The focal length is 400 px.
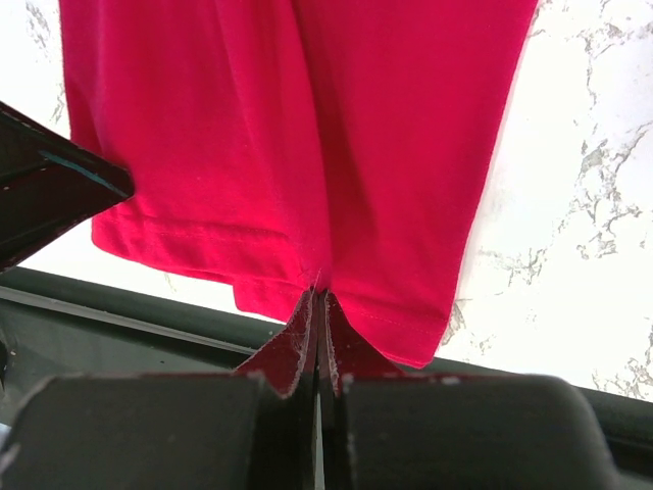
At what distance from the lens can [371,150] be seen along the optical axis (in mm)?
157

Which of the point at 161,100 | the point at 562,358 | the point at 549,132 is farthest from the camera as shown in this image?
the point at 161,100

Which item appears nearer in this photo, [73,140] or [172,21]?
[172,21]

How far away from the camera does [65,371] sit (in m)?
0.279

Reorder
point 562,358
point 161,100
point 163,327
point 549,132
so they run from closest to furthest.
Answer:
1. point 549,132
2. point 562,358
3. point 161,100
4. point 163,327

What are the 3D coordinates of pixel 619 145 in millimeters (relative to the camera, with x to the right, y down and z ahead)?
(98, -33, 131)

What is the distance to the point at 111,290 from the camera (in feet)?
0.786

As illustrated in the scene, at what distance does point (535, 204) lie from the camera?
5.72 inches

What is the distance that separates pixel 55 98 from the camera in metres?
0.204

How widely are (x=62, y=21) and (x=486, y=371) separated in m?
0.246

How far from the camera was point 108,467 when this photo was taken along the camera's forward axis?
2.9 cm

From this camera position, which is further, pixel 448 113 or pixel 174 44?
pixel 174 44

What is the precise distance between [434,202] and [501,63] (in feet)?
0.174

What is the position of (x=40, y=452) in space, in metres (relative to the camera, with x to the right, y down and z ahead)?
(-0.022, 0.016, 0.030)

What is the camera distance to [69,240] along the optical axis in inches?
9.30

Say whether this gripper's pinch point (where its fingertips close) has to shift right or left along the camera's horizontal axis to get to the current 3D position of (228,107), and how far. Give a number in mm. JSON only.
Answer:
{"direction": "left", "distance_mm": 40}

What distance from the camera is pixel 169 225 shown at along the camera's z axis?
201 millimetres

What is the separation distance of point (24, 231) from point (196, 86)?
8.9 centimetres

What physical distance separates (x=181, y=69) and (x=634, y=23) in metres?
0.166

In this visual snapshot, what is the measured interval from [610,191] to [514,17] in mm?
67

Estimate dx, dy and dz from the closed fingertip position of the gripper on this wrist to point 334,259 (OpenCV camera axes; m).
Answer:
(0.006, -0.015, 0.028)

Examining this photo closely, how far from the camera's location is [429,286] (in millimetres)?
168

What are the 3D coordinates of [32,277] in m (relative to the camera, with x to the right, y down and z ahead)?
(-0.193, 0.021, 0.261)

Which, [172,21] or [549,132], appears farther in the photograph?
[172,21]

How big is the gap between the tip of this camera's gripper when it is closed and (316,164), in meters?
0.056

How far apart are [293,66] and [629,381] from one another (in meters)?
0.180

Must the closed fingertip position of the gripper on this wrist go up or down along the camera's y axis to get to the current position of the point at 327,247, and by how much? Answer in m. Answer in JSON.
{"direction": "up", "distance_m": 0.020}
